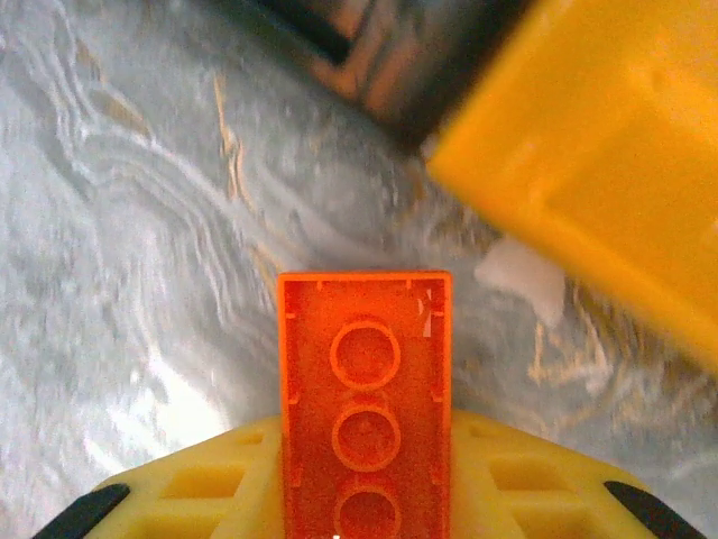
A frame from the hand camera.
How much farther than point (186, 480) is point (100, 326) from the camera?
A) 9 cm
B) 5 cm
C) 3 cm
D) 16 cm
C)
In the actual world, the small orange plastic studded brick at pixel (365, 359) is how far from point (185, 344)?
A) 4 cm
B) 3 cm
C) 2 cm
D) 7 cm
A)
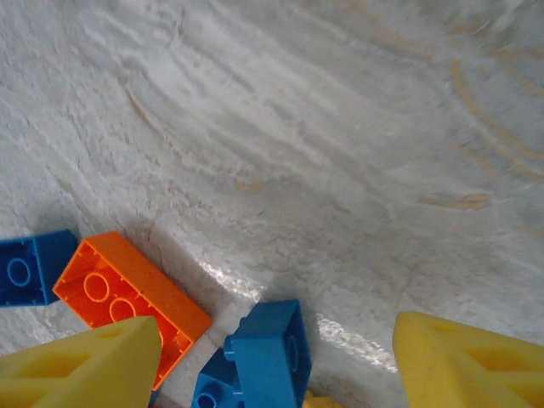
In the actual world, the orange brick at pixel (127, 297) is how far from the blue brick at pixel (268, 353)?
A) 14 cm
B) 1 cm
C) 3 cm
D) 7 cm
D)
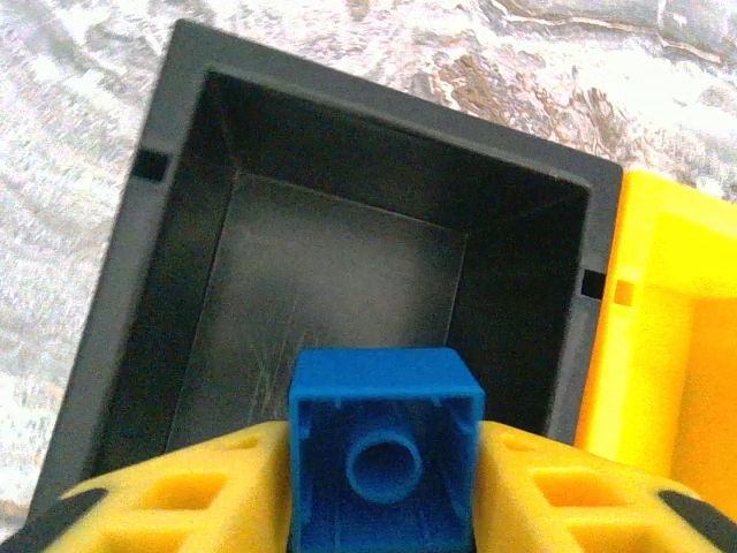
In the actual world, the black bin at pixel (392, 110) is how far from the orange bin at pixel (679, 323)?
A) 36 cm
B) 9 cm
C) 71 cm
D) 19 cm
D)
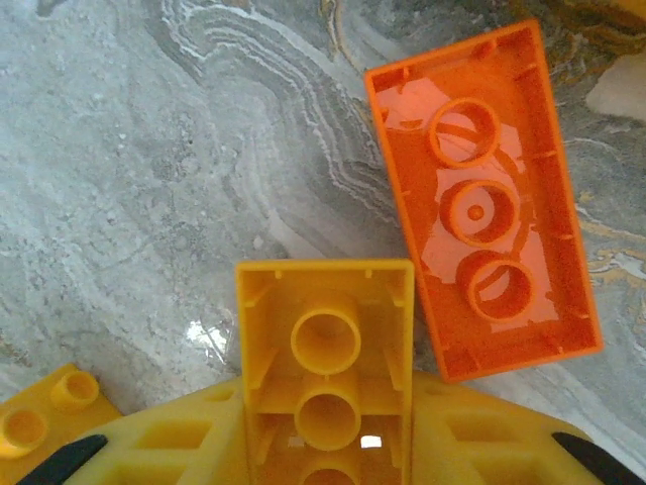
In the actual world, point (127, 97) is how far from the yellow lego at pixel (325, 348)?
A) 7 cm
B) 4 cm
A)
